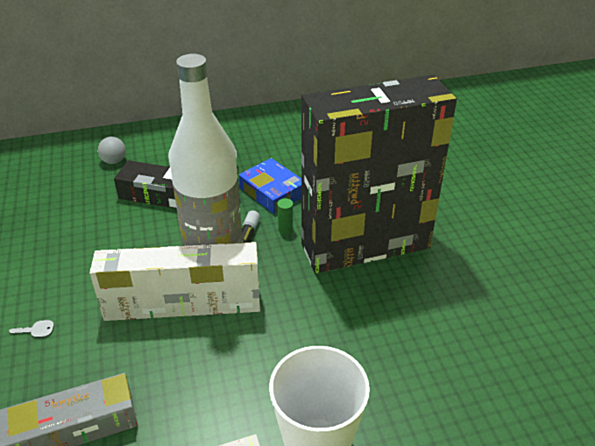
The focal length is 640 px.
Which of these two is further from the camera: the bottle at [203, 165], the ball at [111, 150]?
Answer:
ball
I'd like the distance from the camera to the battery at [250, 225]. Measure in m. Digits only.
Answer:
0.895
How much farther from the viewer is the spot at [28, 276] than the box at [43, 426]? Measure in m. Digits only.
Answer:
0.205
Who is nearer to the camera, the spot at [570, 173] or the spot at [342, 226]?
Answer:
spot at [342, 226]
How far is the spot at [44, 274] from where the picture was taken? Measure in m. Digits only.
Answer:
0.849
